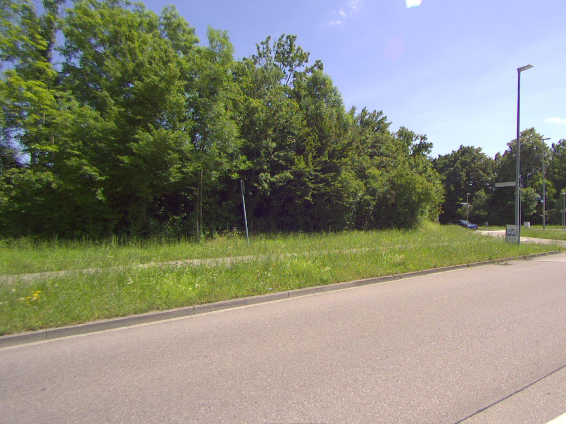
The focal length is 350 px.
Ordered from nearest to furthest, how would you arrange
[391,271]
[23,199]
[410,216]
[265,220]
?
[391,271] → [23,199] → [265,220] → [410,216]

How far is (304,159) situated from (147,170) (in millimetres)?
8917

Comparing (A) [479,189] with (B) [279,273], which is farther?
(A) [479,189]

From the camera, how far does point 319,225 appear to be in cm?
2249

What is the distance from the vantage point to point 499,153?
2920 inches

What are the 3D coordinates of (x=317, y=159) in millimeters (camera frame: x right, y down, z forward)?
(1915, -2828, 19306)

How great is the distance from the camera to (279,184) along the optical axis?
2018 centimetres

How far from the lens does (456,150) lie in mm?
76679

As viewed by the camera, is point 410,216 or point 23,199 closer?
point 23,199

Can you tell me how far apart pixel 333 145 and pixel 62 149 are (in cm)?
1357

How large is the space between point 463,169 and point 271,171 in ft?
222

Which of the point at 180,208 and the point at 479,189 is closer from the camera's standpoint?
the point at 180,208

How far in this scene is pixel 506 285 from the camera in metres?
7.67

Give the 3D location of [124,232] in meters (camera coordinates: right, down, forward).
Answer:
(-7.56, 0.96, 17.12)

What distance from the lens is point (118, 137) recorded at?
15315 mm

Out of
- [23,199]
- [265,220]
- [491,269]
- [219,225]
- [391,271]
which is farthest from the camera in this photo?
[265,220]

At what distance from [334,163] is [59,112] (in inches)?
531

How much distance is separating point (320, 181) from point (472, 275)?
35.7 ft

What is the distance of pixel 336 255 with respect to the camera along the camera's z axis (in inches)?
366

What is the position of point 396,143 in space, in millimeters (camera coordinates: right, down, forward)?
(11246, -6563, 34087)

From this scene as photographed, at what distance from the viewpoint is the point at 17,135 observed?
18.8 metres

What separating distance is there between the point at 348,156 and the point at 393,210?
568 cm

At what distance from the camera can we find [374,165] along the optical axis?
29.6m
